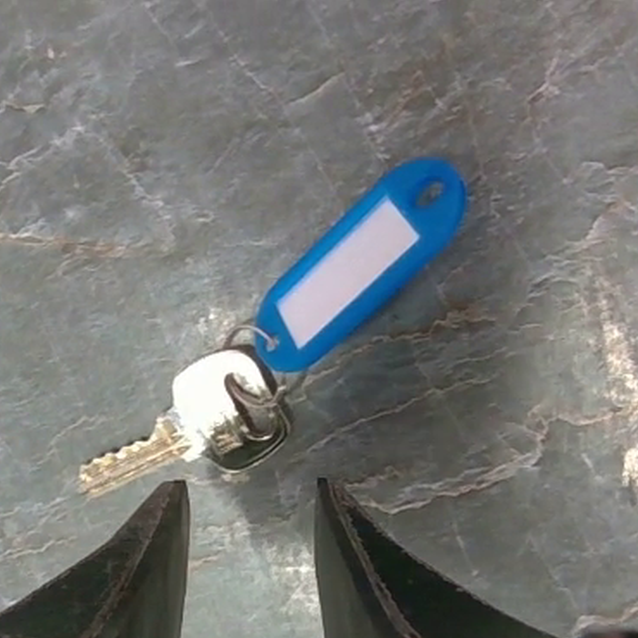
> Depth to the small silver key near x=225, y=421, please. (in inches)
6.2 inches
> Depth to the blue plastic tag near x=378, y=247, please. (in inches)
5.2 inches
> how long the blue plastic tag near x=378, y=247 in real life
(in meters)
0.048 meters
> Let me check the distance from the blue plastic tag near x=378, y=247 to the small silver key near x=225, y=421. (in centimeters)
5.0 centimeters
